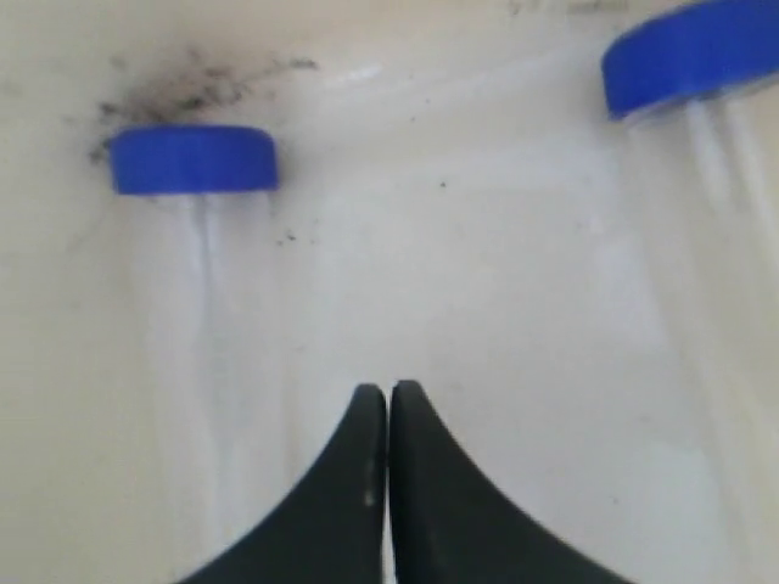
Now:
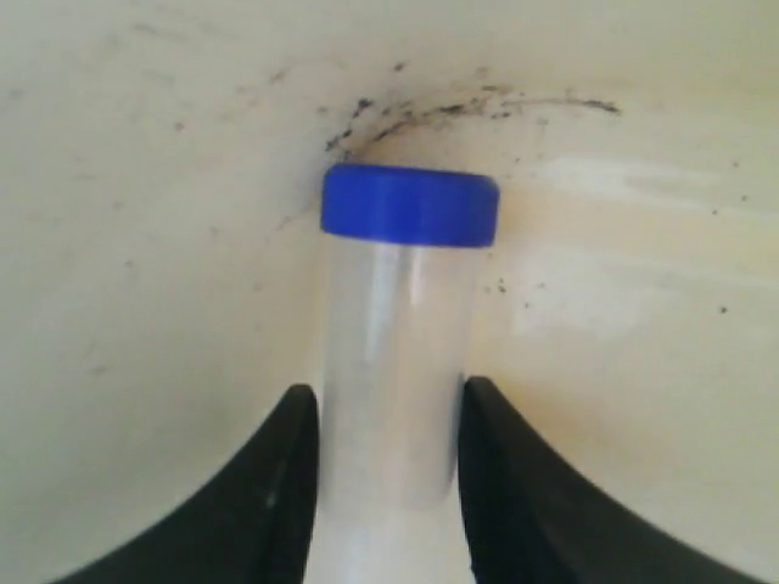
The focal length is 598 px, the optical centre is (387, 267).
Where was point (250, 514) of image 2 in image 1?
on the gripper
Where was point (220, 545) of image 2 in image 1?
on the gripper
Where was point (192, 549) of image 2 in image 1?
on the gripper
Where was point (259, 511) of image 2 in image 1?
on the gripper
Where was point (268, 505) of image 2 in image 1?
on the gripper
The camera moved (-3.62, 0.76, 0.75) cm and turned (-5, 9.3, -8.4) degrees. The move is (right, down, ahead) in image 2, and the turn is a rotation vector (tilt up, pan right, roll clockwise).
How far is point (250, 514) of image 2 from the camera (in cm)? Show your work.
In image 1: it moves with the camera, so can't triangulate
Estimated depth: about 7.2 cm
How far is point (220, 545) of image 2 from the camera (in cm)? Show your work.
In image 1: it moves with the camera, so can't triangulate
Estimated depth: about 6.5 cm
